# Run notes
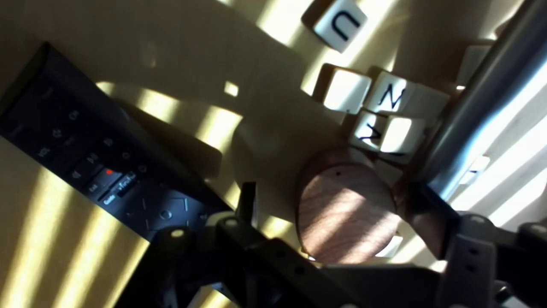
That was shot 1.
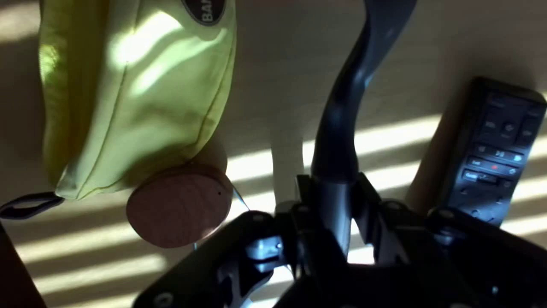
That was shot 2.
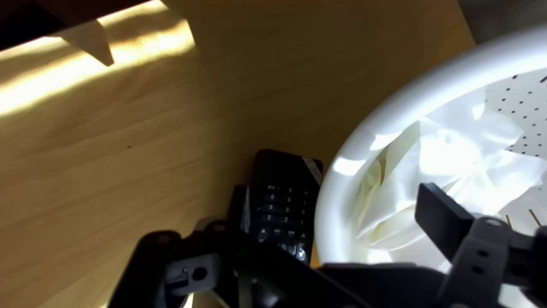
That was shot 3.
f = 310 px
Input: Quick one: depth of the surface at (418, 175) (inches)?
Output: 8.0
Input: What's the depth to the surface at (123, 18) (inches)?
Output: 8.7
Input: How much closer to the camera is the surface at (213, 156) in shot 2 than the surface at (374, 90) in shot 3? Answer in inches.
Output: 3.7
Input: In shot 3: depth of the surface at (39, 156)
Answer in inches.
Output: 7.7
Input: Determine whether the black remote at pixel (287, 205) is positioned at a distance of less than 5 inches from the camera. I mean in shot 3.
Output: No.
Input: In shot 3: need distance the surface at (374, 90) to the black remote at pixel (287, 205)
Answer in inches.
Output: 6.1
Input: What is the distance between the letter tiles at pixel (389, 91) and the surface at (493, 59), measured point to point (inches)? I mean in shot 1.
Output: 1.7
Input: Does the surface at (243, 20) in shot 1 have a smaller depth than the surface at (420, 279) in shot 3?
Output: No.
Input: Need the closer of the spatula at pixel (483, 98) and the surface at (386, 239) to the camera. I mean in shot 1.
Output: spatula at pixel (483, 98)
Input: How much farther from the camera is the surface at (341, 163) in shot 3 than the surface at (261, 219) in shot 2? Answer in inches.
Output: 2.3
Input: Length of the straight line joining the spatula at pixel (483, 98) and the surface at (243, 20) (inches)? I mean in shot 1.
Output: 4.0
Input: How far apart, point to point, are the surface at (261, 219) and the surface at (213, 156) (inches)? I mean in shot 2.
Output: 4.5
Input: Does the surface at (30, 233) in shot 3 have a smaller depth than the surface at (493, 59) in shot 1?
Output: No.
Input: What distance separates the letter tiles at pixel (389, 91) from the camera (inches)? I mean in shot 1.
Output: 5.9
